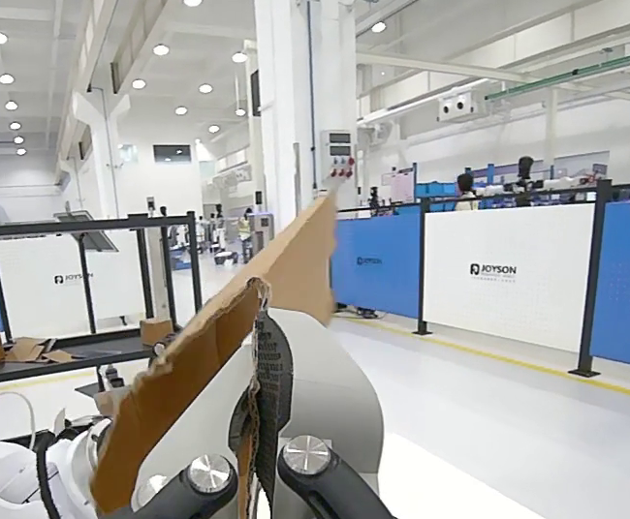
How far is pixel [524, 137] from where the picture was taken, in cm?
Approx. 506.1 centimeters

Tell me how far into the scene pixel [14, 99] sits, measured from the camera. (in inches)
Approx. 216.1 inches

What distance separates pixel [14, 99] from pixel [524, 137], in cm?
Approx. 570.6 centimeters

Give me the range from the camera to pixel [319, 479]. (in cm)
Approx. 7.6 centimeters

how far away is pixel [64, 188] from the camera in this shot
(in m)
Approx. 5.345 meters

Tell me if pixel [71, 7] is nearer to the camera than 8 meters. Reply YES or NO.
YES

